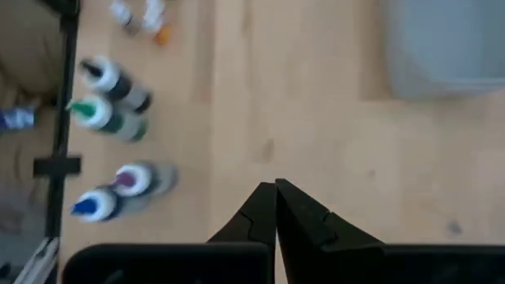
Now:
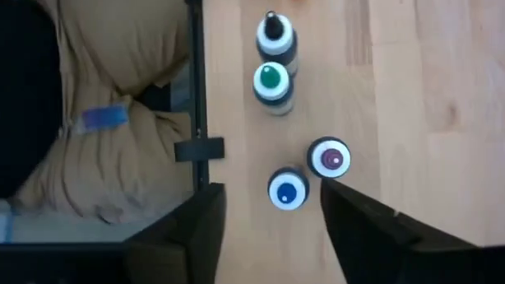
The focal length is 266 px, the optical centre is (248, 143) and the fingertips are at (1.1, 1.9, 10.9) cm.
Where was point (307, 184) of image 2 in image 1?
[120, 198]
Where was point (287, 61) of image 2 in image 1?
[117, 97]
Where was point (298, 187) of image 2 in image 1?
[102, 202]
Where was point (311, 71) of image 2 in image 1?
[165, 104]
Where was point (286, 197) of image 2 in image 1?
[90, 210]
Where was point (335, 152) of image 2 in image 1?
[130, 175]
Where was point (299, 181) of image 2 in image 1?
[105, 197]
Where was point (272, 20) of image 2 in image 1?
[89, 65]
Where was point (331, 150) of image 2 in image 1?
[126, 173]
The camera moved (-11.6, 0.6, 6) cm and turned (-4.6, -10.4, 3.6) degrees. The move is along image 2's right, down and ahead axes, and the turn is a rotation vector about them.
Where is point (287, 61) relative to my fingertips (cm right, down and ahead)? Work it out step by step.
In image 1: (117, 97)
Lens distortion: small
With the camera's turn undone = (117, 97) rotated by (4.6, 10.4, -3.6) degrees = (168, 85)
Disparity in x = 168 - 287 = -119 px
Pixels from centre = 168 - 248 = -80 px
Depth = (focal length * move right - pixels from centre * move ahead) / disparity = (266 * (-11.6) - (-80) * 6) / (-119) = (-3085.6 - (-480)) / (-119) = -2605.6 / (-119) = 21.9 cm
Right of the camera = (x - centre x) * depth / focal length = (287 - 248) * 21.9 / 266 = 3.2 cm
Down from the camera = (y - centre y) * depth / focal length = (61 - 143) * 21.9 / 266 = -6.8 cm
From the fingertips = (right, down, depth) - fingertips = (3.2, -6.8, 21.9) - (1.1, 1.9, 10.9) = (2.1, -8.7, 11.0) cm
If I closed now, would that point be between the fingertips? no
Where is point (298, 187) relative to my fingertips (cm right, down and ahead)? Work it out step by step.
In image 1: (102, 202)
Lens distortion: small
With the camera's turn undone = (102, 202) rotated by (4.6, 10.4, -3.6) degrees = (164, 183)
Disparity in x = 164 - 298 = -134 px
Pixels from centre = 164 - 248 = -84 px
Depth = (focal length * move right - pixels from centre * move ahead) / disparity = (266 * (-11.6) - (-84) * 6) / (-134) = (-3085.6 - (-504)) / (-134) = -2581.6 / (-134) = 19.3 cm
Right of the camera = (x - centre x) * depth / focal length = (298 - 248) * 19.3 / 266 = 3.6 cm
Down from the camera = (y - centre y) * depth / focal length = (187 - 143) * 19.3 / 266 = 3.2 cm
From the fingertips = (right, down, depth) - fingertips = (3.6, 3.2, 19.3) - (1.1, 1.9, 10.9) = (2.5, 1.3, 8.4) cm
If I closed now, would that point be between the fingertips? no
